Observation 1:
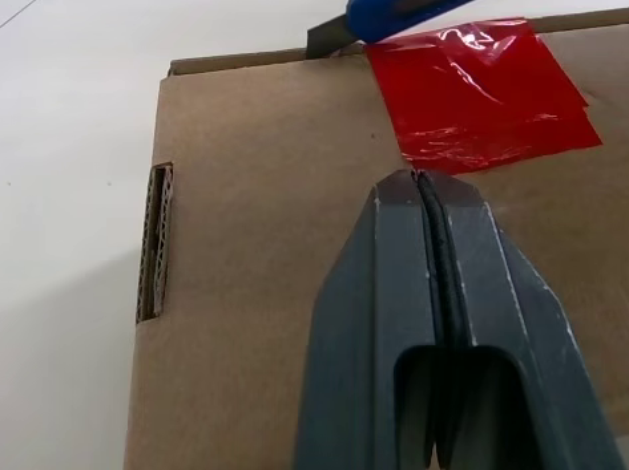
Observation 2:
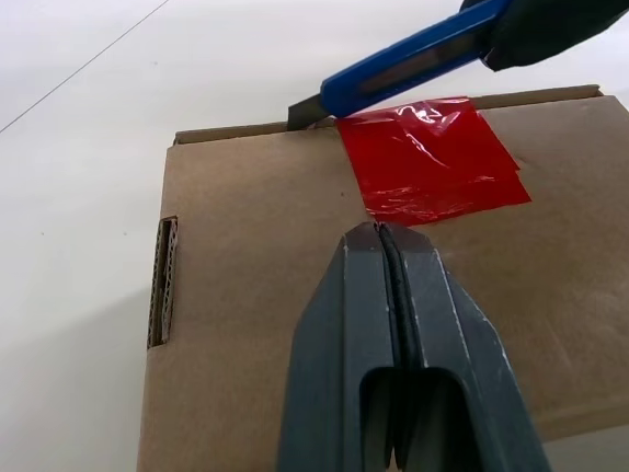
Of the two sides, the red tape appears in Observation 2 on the right.
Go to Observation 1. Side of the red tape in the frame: right.
